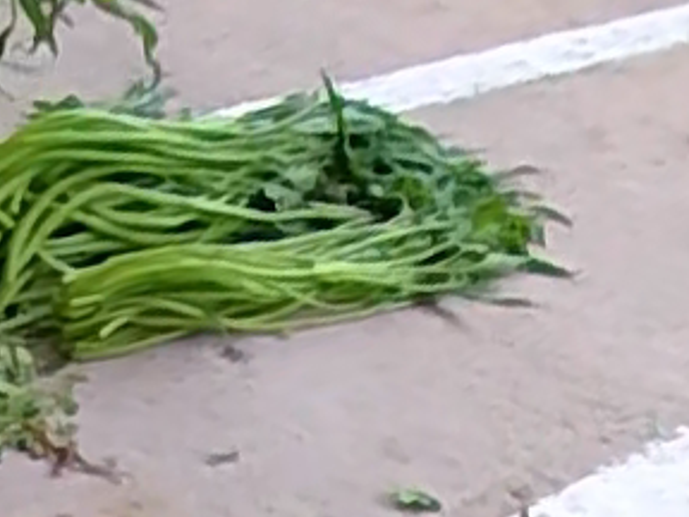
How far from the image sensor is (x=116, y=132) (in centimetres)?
123.3

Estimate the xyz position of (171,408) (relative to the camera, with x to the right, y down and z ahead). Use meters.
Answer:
(-0.138, 0.119, 1.090)

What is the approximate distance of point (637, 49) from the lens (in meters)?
1.855

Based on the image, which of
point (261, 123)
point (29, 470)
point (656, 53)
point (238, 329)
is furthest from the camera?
point (656, 53)

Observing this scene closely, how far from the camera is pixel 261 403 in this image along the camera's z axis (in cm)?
109.3

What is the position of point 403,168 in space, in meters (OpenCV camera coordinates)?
(0.059, -0.091, 1.389)

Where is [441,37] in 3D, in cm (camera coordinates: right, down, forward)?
(13.8, -31.8, 197.7)

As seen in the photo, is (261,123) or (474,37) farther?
(474,37)

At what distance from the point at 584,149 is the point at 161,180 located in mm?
523

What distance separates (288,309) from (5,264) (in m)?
0.252

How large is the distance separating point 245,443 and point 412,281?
0.276 m

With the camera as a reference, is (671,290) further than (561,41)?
No

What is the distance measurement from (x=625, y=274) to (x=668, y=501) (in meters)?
0.333

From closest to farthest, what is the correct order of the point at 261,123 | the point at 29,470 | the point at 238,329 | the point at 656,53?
the point at 29,470, the point at 238,329, the point at 261,123, the point at 656,53

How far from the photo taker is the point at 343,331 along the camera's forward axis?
1201 mm

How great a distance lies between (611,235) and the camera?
53.34 inches

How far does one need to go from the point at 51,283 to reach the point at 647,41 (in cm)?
99.1

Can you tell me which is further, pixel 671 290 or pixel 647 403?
pixel 671 290

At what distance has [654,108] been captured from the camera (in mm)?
1702

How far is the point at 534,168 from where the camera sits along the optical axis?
1506 mm

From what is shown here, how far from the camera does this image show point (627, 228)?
1.360 metres

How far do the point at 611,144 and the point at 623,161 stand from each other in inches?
1.80

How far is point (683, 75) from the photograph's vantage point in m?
1.793
